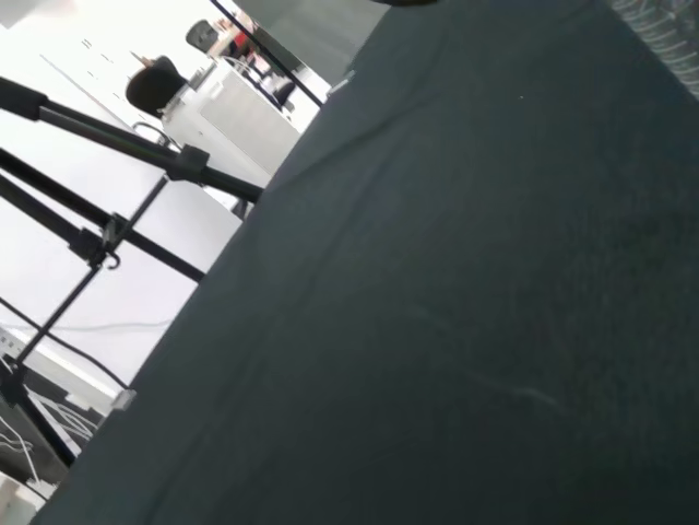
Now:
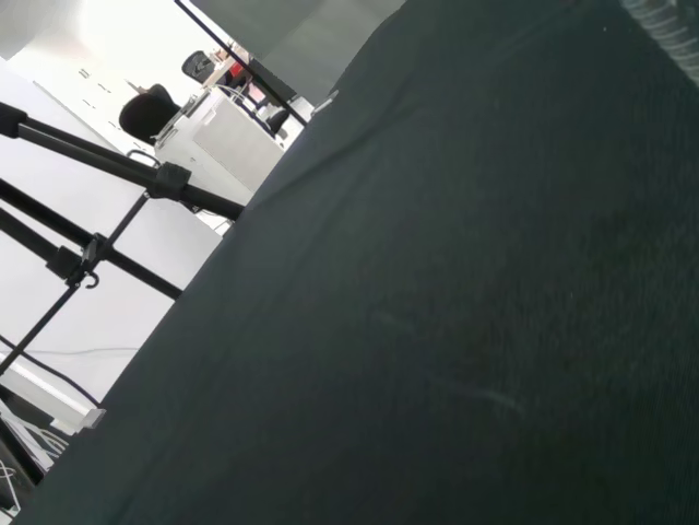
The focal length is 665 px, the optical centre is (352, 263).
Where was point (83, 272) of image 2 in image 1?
[104, 253]
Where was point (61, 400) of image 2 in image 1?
[78, 374]
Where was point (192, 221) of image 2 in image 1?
[202, 197]
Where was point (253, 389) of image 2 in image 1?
[288, 377]
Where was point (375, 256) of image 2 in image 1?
[404, 248]
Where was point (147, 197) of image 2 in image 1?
[167, 179]
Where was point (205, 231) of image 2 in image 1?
[216, 207]
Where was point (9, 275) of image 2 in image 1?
[23, 252]
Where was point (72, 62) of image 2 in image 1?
[73, 31]
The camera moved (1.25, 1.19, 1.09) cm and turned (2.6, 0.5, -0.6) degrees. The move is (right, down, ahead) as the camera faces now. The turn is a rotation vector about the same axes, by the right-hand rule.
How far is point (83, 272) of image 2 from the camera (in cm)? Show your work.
Same point in image 1: (104, 253)
Lens distortion: small
Without the rotation = (104, 253) rotated by (-2.6, -0.5, 0.6) degrees = (97, 281)
Shift in x = 97 − 83 = 14 px
Pixels from centre = 97 − 352 = -255 px
Depth = (focal length × move right − pixels from centre × move ahead) ÷ shift = (665 × 1.25 − (-255) × 1.09) ÷ 14 = (831.25 − (-277.95)) ÷ 14 = 1109.2 ÷ 14 = 79.2 cm
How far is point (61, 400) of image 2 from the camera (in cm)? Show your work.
Same point in image 1: (78, 374)
Lens distortion: small
Without the rotation = (78, 374) rotated by (-2.6, -0.5, 0.6) degrees = (67, 403)
Shift in x = 67 − 61 = 6 px, too small to triangulate
Estimated depth ≈ 219.8 cm
